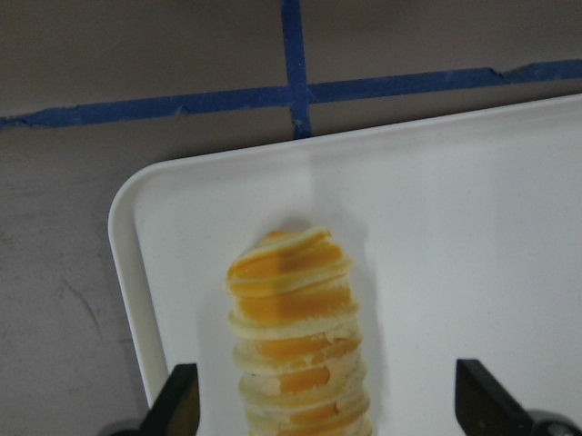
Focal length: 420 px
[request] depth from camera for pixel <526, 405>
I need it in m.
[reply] The camera sees pixel <526, 405> at a depth of 0.255 m.
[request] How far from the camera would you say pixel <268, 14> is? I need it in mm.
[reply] The range from the camera to pixel <268, 14> is 212 mm.
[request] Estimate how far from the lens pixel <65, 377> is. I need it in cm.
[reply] From the lens, pixel <65, 377> is about 23.4 cm away.
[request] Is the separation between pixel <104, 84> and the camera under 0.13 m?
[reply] No
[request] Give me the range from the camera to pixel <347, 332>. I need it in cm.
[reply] Pixel <347, 332> has a depth from the camera of 20.5 cm.
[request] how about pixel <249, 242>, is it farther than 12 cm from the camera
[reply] Yes
